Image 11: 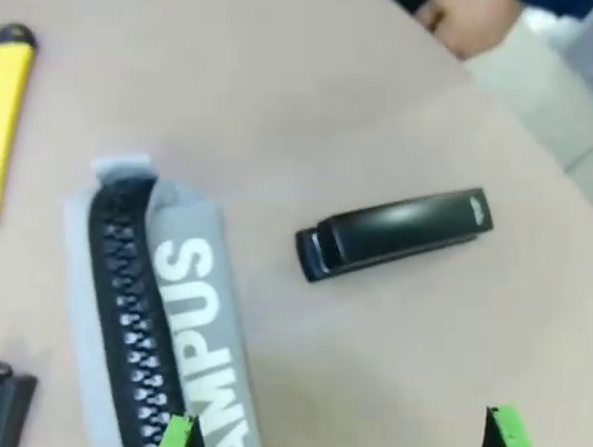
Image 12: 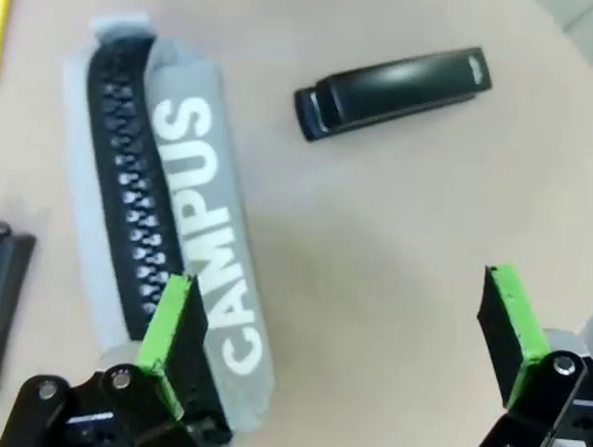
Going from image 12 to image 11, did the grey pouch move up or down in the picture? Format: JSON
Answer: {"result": "down"}
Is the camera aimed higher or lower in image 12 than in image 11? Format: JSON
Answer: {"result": "lower"}
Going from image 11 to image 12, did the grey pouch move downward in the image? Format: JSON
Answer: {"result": "no"}
